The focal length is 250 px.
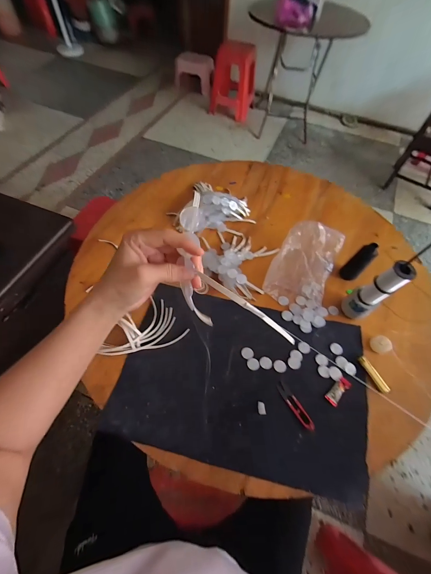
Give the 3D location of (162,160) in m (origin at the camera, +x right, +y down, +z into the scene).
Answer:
(-0.403, -0.936, 1.965)

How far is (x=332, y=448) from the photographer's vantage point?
0.44m

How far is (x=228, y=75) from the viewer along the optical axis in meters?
2.26

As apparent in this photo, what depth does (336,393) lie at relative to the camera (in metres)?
0.50

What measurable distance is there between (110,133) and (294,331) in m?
2.37

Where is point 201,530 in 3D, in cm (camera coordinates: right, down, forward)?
(-2.7, 47.9, 44.4)

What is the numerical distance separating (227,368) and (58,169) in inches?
83.86

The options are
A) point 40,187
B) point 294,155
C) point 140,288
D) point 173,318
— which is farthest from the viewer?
point 294,155

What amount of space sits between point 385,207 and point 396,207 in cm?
7.2

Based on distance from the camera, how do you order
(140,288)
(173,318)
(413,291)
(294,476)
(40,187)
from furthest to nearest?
(40,187), (413,291), (173,318), (294,476), (140,288)

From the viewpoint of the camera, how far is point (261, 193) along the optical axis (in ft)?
2.72

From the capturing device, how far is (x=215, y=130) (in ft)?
7.42

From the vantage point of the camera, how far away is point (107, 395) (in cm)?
47.2

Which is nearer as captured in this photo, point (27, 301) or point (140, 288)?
point (140, 288)

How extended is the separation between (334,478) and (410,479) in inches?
38.46

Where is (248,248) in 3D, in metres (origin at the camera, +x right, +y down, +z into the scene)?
(0.090, -0.098, 0.684)

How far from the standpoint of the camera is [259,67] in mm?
2318

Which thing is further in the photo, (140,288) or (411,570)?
(411,570)

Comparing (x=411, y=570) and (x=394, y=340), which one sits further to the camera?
(x=411, y=570)

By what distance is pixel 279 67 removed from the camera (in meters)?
2.04

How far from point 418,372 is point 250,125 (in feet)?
7.74

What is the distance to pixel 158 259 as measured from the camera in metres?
0.28

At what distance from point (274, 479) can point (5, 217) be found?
36.37 inches
